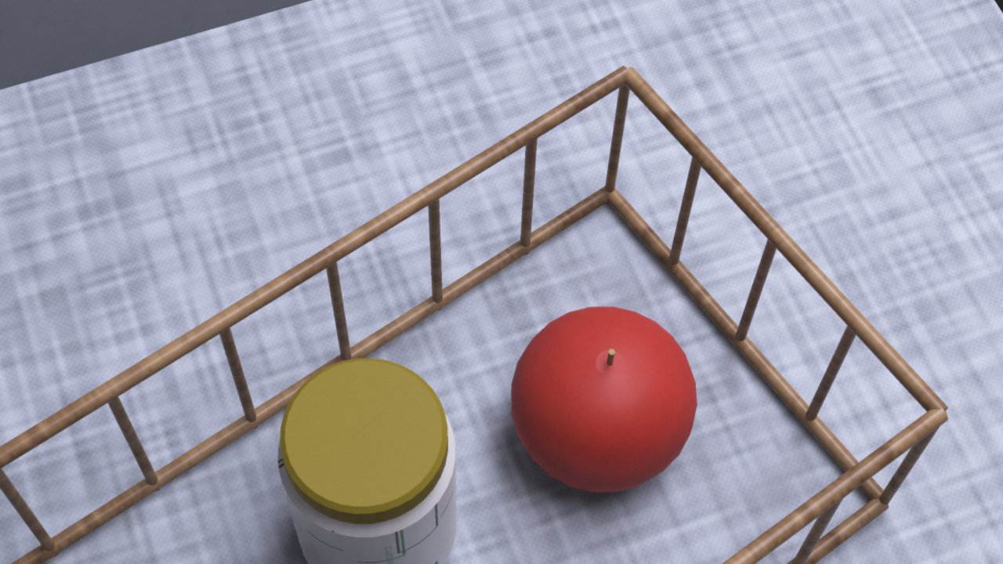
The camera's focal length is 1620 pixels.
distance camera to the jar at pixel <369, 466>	580 millimetres
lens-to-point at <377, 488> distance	576 millimetres
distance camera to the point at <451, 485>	608 millimetres
